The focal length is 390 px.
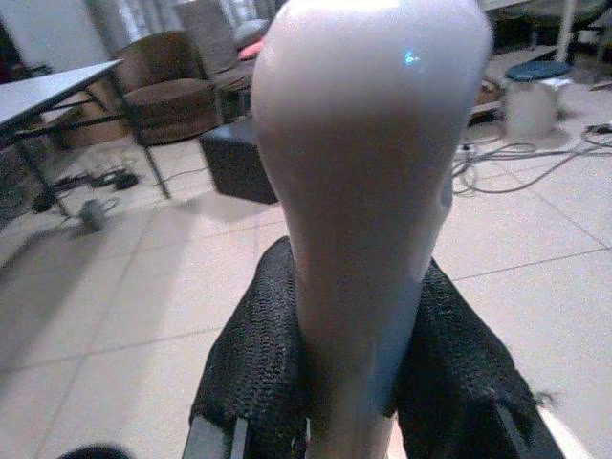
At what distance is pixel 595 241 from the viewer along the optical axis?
1.087 m

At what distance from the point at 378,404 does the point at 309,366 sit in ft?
0.051

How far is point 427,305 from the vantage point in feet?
0.201

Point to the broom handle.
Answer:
(367, 191)

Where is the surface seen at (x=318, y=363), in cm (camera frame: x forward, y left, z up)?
(6.3, -0.1, -2.1)

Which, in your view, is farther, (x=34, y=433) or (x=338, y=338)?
(x=34, y=433)

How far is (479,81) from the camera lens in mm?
62

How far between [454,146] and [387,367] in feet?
0.123

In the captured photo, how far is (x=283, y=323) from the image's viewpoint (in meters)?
0.062

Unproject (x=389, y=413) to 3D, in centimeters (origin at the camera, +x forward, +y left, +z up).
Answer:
(7.1, -1.4, -3.4)

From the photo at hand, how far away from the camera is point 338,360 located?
61 millimetres

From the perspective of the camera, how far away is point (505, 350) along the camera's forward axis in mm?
67

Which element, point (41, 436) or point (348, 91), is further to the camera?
point (41, 436)

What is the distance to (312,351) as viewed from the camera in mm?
62

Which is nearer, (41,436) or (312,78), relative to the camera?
(312,78)

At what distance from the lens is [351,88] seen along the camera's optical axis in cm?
5.5
